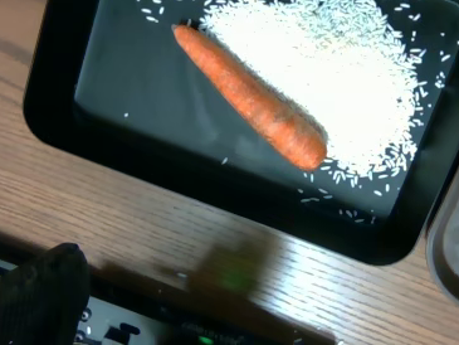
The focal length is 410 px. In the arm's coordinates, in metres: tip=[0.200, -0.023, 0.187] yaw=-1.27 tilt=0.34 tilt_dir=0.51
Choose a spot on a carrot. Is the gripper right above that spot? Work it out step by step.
Carrot: pixel (289, 132)
Going straight down, the gripper lands at: (295, 138)
Gap right in the picture ≈ -0.004 m
Gap up in the picture ≈ 0.004 m
Picture right, in the arm's axes = (cos(yaw), sin(yaw)) = (cos(-1.27), sin(-1.27)) = (0.296, -0.955)
Picture up, in the arm's axes = (-sin(yaw), cos(yaw)) = (0.955, 0.296)
Move = gap right × picture right + gap up × picture up = -0.004 × (0.296, -0.955) + 0.004 × (0.955, 0.296) = (0.003, 0.005) m
New position = tip + move = (0.200, -0.023) + (0.003, 0.005) = (0.203, -0.018) m
Distance to move = √(0.003² + 0.005²) = 0.006 m
Lined up (within 0.02 m)? 0.006 < 0.02, so yes
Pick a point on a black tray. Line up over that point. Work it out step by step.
Black tray: pixel (111, 110)
Going straight down, the gripper lands at: (295, 138)
Gap right in the picture ≈ -0.137 m
Gap up in the picture ≈ 0.014 m
Picture right, in the arm's axes = (cos(yaw), sin(yaw)) = (cos(-1.27), sin(-1.27)) = (0.296, -0.955)
Picture up, in the arm's axes = (-sin(yaw), cos(yaw)) = (0.955, 0.296)
Move = gap right × picture right + gap up × picture up = -0.137 × (0.296, -0.955) + 0.014 × (0.955, 0.296) = (-0.027, 0.135) m
New position = tip + move = (0.200, -0.023) + (-0.027, 0.135) = (0.173, 0.112) m
Distance to move = √((-0.027)² + 0.135²) = 0.138 m
Lined up already (within 0.02 m)? 0.138 ≥ 0.02, so no
